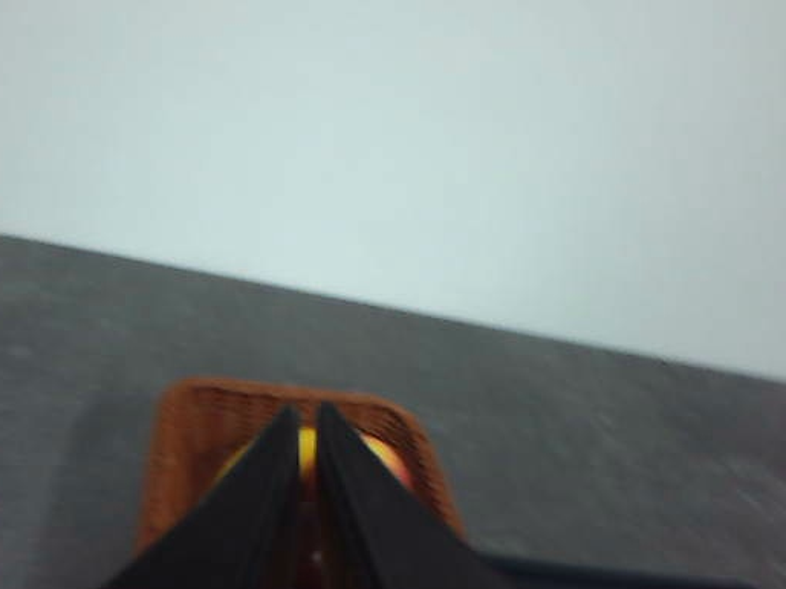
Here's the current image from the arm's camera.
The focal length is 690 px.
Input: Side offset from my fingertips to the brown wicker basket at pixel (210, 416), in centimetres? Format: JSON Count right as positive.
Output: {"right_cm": -7.1}
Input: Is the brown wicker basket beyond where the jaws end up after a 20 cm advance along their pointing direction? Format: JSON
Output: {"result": true}
